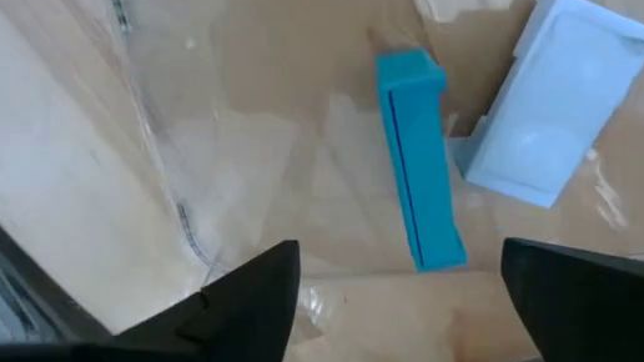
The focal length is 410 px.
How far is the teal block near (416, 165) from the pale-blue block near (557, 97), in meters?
Roughly 0.051 m
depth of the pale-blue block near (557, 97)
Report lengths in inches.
Roughly 4.8 in
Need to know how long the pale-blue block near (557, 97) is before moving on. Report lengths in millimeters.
Roughly 62 mm
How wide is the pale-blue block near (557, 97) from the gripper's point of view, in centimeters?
Roughly 3.4 cm
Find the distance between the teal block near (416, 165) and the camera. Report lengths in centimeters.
Roughly 11.1 cm
